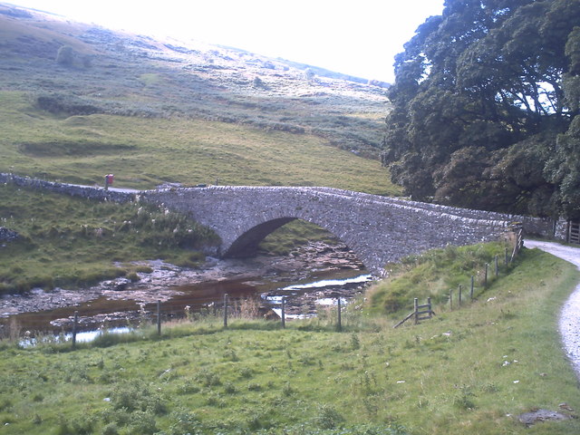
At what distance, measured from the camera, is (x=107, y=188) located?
37.8 metres

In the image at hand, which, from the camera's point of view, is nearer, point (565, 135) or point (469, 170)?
point (565, 135)

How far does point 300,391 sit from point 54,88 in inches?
2666

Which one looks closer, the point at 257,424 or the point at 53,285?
the point at 257,424

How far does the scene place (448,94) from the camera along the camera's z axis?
29484mm

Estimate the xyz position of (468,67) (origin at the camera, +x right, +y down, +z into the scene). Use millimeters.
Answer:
(8621, -7225, 28391)

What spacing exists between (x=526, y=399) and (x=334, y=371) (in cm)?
442

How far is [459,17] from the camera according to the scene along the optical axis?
3120 centimetres

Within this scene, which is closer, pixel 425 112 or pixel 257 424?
pixel 257 424

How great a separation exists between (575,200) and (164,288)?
60.2 feet

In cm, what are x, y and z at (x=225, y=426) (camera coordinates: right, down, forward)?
(-100, 323, 910)

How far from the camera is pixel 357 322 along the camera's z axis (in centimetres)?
1772

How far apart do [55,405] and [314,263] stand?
85.7 feet

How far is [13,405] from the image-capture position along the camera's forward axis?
10453 millimetres

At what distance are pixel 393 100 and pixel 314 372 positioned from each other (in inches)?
1030

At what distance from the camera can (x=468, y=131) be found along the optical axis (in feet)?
96.2

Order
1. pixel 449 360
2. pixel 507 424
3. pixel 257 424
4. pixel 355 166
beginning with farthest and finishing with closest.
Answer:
pixel 355 166 → pixel 449 360 → pixel 257 424 → pixel 507 424

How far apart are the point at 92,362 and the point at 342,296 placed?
1486 centimetres

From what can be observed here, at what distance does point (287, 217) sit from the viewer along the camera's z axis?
31.7m

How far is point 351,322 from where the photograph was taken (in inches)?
700

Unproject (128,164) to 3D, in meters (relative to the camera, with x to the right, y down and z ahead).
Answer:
(-12.69, -4.16, 46.22)

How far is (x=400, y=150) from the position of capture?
34219mm

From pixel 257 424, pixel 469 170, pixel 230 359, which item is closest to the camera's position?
pixel 257 424
